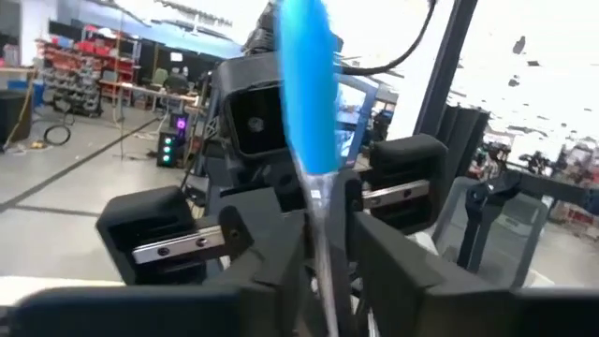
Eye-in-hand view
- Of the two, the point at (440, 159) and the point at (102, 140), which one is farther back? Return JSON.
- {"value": "point at (102, 140)"}
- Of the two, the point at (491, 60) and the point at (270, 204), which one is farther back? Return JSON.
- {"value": "point at (491, 60)"}
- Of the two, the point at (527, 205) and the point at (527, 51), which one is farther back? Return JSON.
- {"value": "point at (527, 51)"}
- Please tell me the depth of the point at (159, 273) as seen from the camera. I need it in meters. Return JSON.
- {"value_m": 0.16}
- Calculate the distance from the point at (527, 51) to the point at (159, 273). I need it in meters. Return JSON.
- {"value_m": 4.82}
